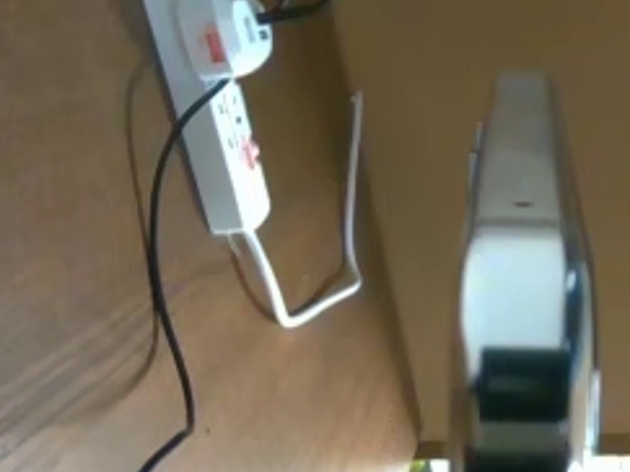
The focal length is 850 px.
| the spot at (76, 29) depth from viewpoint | 497 mm |
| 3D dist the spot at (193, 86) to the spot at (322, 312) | 275 mm |
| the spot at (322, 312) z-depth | 780 mm |
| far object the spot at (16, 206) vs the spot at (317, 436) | the spot at (317, 436) |
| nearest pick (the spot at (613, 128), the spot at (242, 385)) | the spot at (242, 385) |
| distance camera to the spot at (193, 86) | 572 mm |
